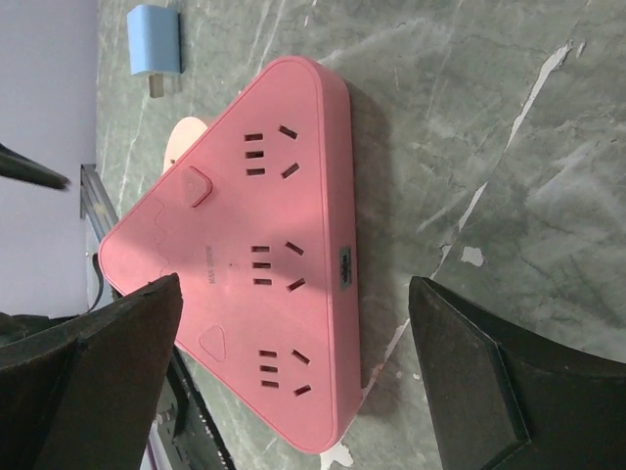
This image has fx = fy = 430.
> what is distance of point (x=313, y=258) to the camera
About 0.154 m
> Which one is closer up, point (x=401, y=271) or point (x=558, y=279)?
Point (x=558, y=279)
> camera to point (x=233, y=172) distance pls
About 0.163 m
